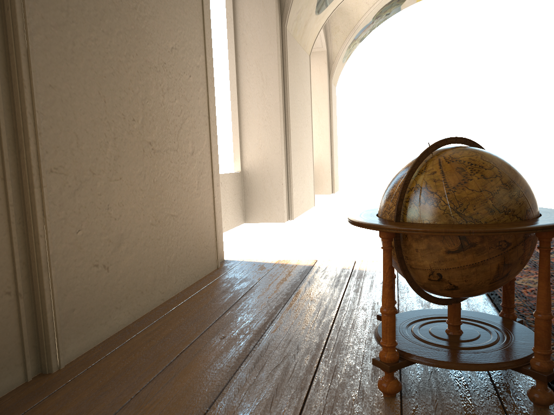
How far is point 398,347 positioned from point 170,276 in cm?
276

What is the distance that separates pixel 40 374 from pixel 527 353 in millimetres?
3011

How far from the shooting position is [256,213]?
1052 cm

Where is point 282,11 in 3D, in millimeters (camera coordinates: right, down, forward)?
(110, -4403, 10241)

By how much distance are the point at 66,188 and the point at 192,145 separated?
2256 mm

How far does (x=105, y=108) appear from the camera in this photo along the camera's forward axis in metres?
3.82

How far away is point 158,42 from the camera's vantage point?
15.4 ft

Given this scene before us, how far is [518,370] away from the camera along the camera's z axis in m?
2.56

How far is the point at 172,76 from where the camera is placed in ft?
16.4

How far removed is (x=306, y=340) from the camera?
11.8 ft

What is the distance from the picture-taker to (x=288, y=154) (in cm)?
1061

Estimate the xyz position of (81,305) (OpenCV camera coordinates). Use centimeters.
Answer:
(-143, 65, 351)

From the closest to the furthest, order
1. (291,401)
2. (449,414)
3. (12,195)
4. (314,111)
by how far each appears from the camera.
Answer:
(449,414), (291,401), (12,195), (314,111)

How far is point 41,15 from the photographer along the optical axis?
3.14 m

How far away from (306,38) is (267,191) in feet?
15.0

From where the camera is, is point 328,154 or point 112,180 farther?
point 328,154

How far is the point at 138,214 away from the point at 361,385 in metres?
2.49

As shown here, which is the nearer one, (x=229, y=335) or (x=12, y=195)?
(x=12, y=195)

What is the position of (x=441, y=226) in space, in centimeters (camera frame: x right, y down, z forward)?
(83, 5, 242)

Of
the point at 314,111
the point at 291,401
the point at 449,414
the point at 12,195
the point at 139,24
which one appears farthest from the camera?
the point at 314,111

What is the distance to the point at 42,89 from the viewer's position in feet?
10.3

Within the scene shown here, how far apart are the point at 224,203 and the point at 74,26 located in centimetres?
604
